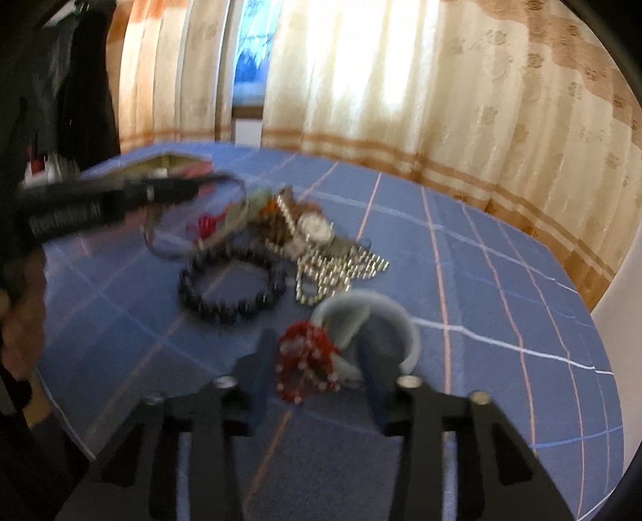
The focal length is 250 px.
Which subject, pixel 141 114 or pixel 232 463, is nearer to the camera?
pixel 232 463

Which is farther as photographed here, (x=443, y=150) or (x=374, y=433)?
(x=443, y=150)

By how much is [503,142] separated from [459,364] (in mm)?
776

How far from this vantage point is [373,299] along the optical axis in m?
0.163

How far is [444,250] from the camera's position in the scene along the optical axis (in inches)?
10.23

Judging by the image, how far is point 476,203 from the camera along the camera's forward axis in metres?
0.659

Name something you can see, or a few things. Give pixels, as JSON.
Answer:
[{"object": "dark bead bracelet", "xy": [233, 284]}]

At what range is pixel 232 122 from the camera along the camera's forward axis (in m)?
0.854

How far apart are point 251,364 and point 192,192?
0.116 m

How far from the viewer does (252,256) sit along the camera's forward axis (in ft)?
0.646

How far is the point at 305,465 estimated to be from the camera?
89 mm

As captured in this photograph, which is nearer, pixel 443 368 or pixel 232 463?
pixel 232 463

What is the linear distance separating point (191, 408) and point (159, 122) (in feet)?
4.013

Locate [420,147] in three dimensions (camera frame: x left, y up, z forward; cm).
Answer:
(-34.3, 40.3, 66.2)

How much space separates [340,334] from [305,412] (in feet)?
0.169

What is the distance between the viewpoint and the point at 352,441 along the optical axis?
101mm

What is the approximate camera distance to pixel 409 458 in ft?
0.148

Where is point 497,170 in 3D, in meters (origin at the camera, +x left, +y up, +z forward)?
(-0.595, 0.333, 0.575)
